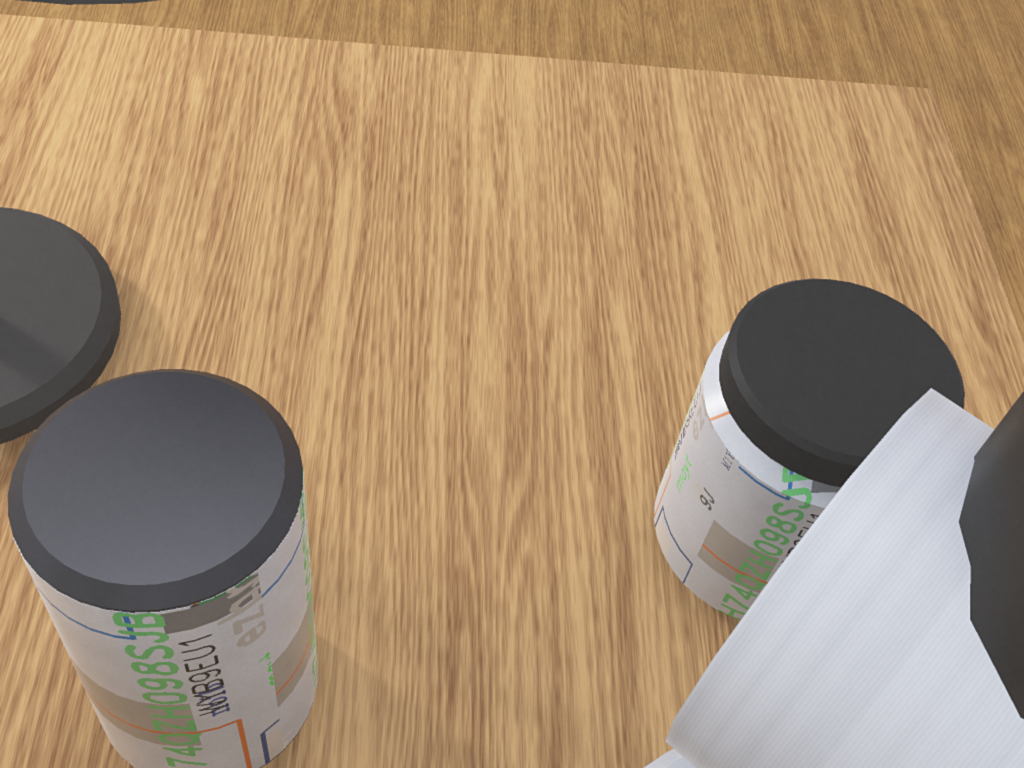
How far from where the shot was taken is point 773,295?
0.349 m

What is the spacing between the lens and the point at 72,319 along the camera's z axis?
0.420 meters

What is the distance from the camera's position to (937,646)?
6.48 inches

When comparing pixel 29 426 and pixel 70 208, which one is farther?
pixel 70 208

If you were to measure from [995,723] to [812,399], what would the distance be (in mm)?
172

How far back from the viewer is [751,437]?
33.0 centimetres

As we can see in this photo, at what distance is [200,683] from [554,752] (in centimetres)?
12.5

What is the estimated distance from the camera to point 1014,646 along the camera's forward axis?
0.523 feet

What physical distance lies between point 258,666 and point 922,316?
325 mm

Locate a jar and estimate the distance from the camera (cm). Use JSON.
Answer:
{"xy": [788, 427], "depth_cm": 31.9}

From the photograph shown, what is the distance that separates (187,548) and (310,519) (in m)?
0.147

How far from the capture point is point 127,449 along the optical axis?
10.53 inches

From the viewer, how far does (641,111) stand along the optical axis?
0.554m

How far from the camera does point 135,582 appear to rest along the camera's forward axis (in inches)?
9.74

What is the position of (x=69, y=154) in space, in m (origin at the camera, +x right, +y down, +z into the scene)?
(-0.190, -0.099, 0.496)

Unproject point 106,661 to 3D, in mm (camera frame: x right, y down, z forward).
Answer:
(-96, 65, 272)

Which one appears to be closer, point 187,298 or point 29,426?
point 29,426

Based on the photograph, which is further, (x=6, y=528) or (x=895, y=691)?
(x=6, y=528)
